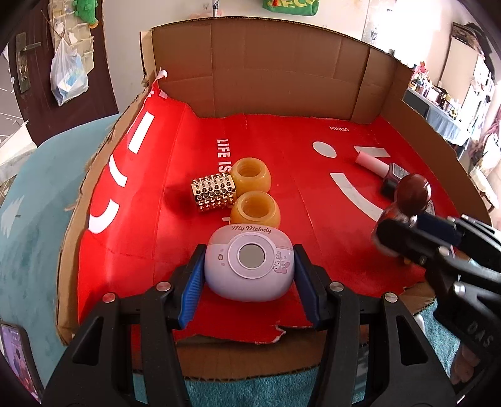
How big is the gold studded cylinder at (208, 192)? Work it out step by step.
Real size ~ 3.0 cm
Opposite edges: (193, 196), (235, 187)
Apparent size = sqrt((235 - 193)**2 + (196 - 187)**2) = 43 px
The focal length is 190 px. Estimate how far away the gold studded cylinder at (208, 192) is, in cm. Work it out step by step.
Depth = focal length * real size / apparent size = 190 * 3.0 / 43 = 13.3 cm
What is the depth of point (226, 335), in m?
0.08
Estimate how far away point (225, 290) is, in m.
0.09
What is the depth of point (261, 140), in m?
0.21
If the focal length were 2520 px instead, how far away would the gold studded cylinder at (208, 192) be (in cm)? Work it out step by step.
Depth = focal length * real size / apparent size = 2520 * 3.0 / 43 = 175.8 cm
